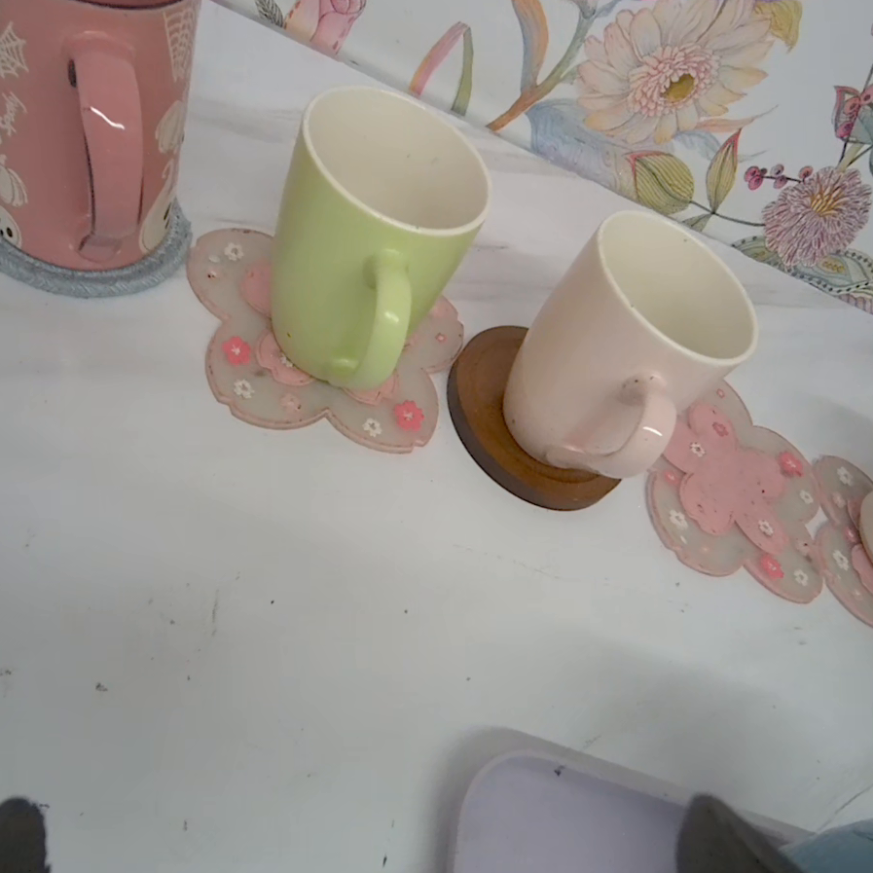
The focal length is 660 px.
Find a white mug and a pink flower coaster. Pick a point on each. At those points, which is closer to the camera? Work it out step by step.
White mug: pixel (640, 329), depth: about 25.8 cm
Pink flower coaster: pixel (271, 394), depth: about 31.5 cm
Depths: 25.8 < 31.5
Answer: white mug
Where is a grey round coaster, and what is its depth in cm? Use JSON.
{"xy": [90, 284], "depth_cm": 30.6}
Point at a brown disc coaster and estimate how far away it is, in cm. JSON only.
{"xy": [557, 488], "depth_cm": 33.9}
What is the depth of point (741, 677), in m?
0.331
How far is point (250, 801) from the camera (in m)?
0.228
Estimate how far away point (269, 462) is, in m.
0.298
